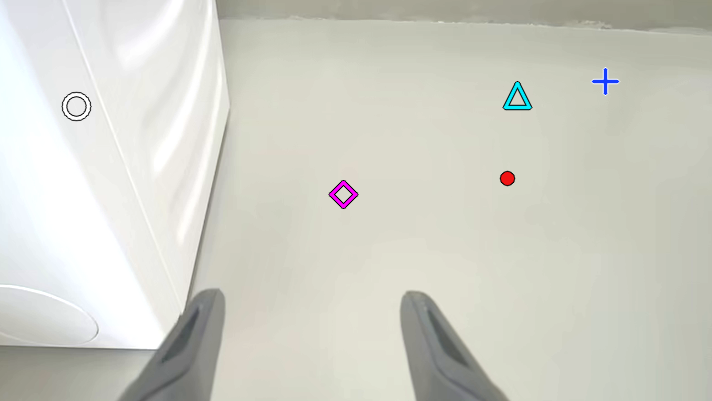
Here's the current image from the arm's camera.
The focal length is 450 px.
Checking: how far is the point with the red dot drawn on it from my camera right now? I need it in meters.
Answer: 0.658
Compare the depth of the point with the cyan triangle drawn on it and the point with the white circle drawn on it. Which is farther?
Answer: point with the cyan triangle drawn on it
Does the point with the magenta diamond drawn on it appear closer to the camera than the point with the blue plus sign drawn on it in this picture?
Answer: yes
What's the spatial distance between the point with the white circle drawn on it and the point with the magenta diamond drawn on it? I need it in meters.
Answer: 0.401
